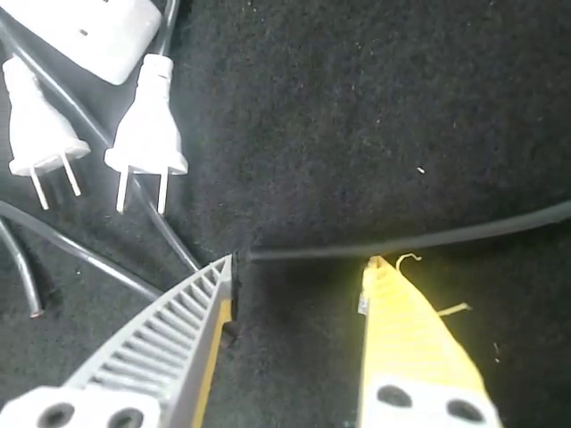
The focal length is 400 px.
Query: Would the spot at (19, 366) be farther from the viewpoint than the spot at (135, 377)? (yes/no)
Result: yes
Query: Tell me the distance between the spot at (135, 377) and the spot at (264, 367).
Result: 0.061 m
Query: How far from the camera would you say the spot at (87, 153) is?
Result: 0.141 m
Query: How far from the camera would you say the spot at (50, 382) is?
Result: 0.148 m
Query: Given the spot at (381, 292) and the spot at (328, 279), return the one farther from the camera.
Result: the spot at (328, 279)
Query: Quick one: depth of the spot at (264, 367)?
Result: 0.132 m
